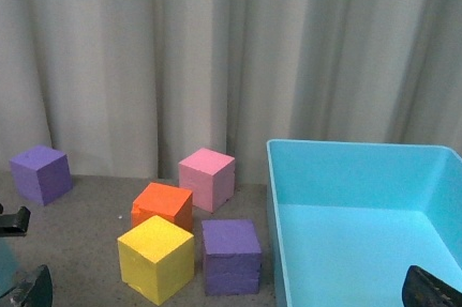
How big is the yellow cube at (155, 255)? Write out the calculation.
Actual size ≈ 8.4 cm
Endpoints: (133, 228), (181, 287)
Size in pixels = √((181 - 133)² + (287 - 228)²) = 76 px
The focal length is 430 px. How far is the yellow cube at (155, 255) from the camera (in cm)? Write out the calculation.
Depth = focal length × actual size / size in pixels = 430 × 8.4 / 76 = 47.5 cm
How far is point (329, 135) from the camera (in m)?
0.68
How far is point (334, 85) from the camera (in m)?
0.65
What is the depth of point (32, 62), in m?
0.61
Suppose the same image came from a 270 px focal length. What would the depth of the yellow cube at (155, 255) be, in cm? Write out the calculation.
Depth = focal length × actual size / size in pixels = 270 × 8.4 / 76 = 29.8 cm
